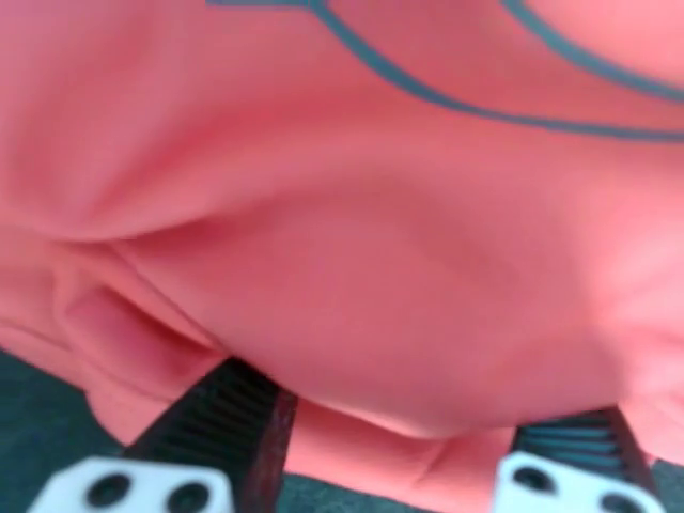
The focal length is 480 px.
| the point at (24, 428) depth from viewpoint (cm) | 13 |
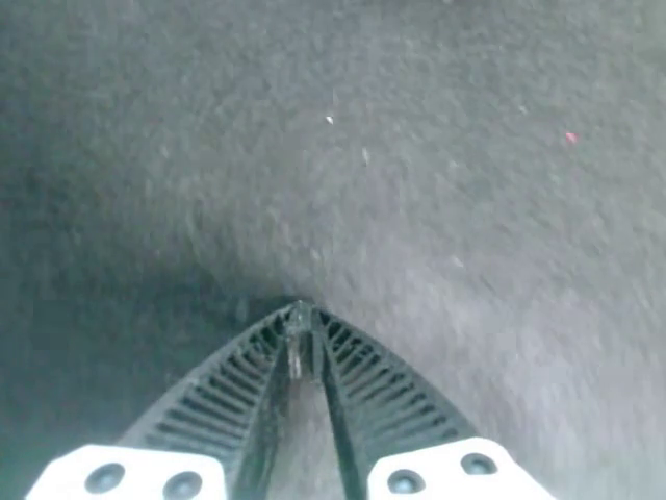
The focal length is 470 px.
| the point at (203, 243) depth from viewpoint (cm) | 14 |
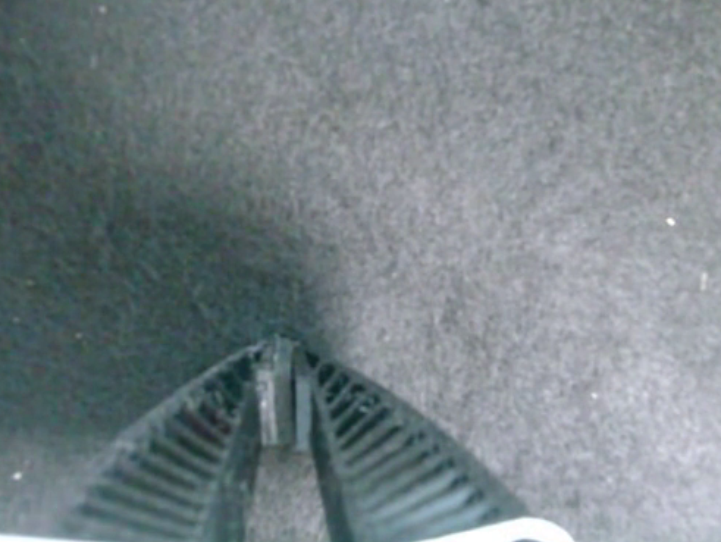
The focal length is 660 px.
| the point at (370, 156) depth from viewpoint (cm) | 14 |
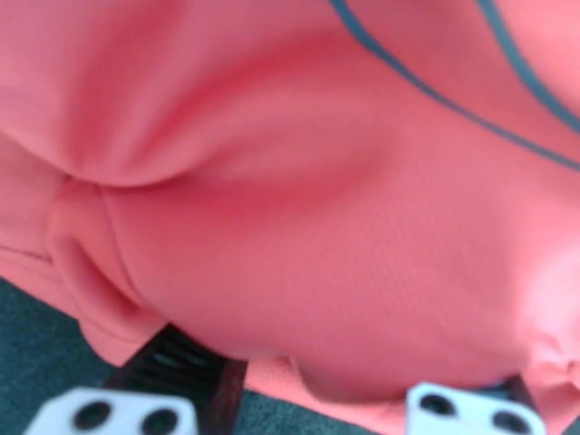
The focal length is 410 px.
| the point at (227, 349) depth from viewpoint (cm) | 10 |
